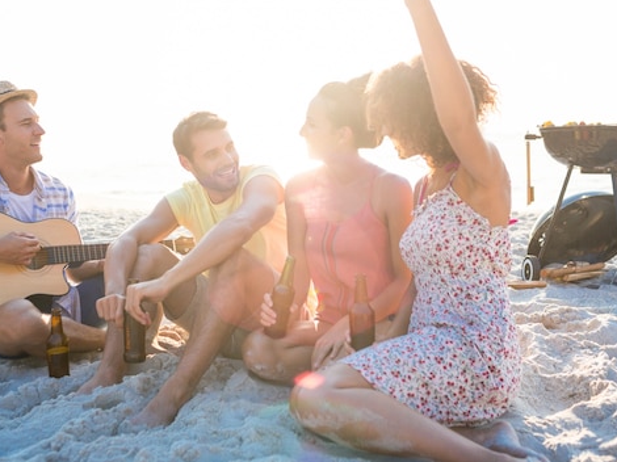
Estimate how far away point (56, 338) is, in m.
3.357
